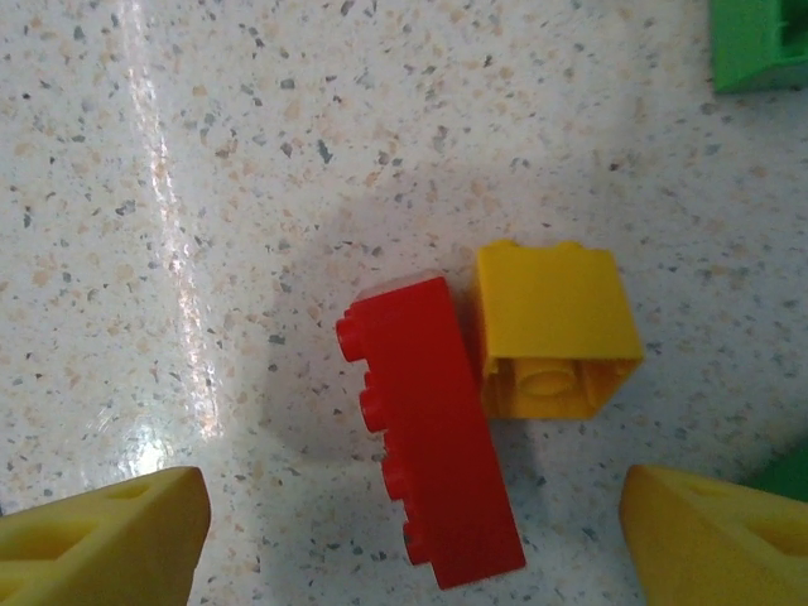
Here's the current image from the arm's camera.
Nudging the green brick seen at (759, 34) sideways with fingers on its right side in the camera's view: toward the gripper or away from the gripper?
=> toward the gripper
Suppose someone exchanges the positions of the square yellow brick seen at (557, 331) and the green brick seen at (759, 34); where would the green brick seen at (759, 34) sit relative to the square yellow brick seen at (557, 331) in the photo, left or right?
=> left
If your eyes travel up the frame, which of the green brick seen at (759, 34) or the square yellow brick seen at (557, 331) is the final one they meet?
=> the green brick
